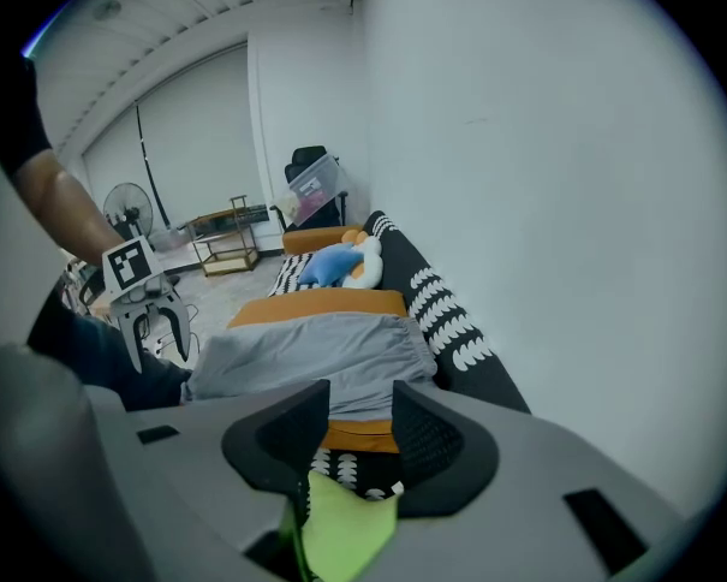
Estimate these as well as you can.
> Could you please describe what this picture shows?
A wide-angle view from a gripper shows a grey garment laid over an orange surface on a black and white patterned sofa, with a person's arm and a second gripper on the left and a white wall on the right.
> Is the surface at <395, 372> more than 0.44 m from where the picture was taken?
no
> From this vantage point, how far off is the shorts near <319, 351>? In meters, please.
0.301 m
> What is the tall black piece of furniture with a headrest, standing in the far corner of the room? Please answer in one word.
Chair
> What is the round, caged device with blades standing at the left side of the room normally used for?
Circulating air
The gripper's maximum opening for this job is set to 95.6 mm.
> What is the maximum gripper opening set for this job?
95.6 mm
> Report the point-to-point distance between the shorts near <319, 351> and the surface at <391, 374>. In meters, please.
0.128 m
